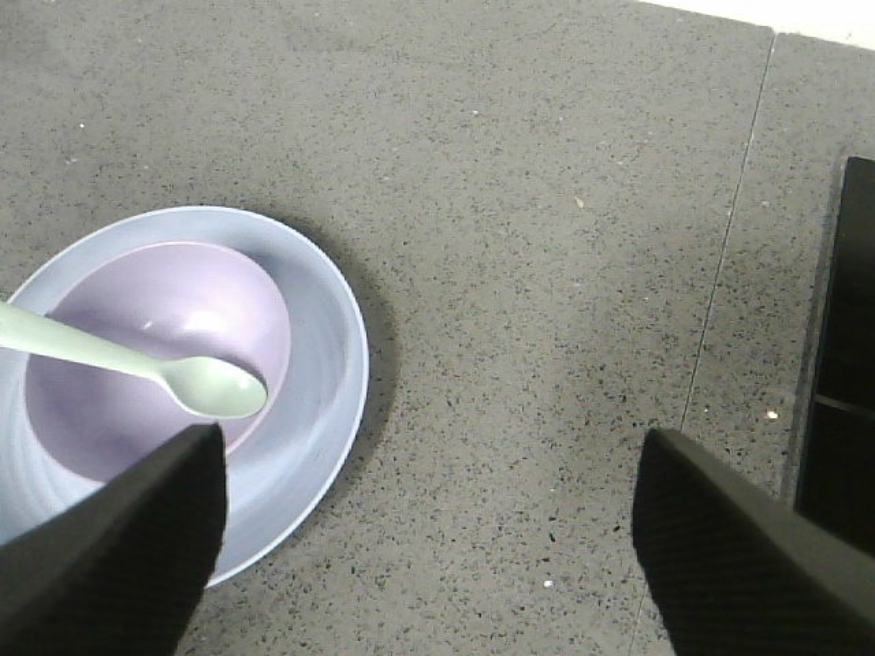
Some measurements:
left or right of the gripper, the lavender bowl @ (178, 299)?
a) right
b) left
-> b)
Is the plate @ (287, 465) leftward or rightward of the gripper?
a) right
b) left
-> b)
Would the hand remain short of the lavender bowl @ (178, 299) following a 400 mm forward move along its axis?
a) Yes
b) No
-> b)
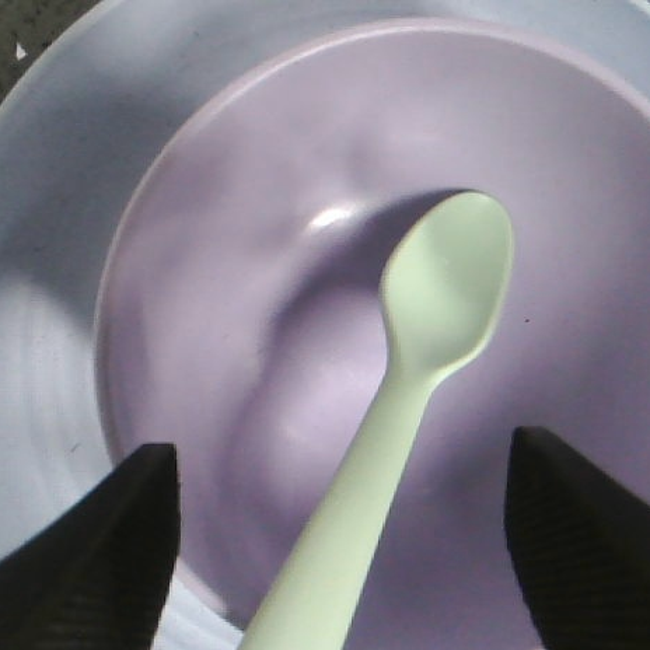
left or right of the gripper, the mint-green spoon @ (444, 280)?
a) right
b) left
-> a)
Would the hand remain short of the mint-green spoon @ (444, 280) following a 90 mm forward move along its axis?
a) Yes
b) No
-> b)
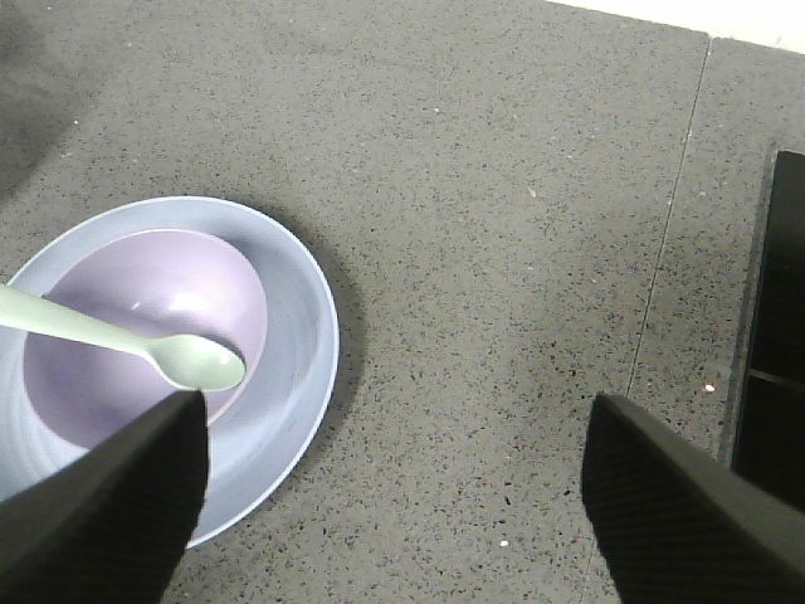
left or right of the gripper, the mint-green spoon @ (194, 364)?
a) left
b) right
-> a)
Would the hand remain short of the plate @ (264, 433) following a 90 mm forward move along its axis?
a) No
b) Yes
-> b)
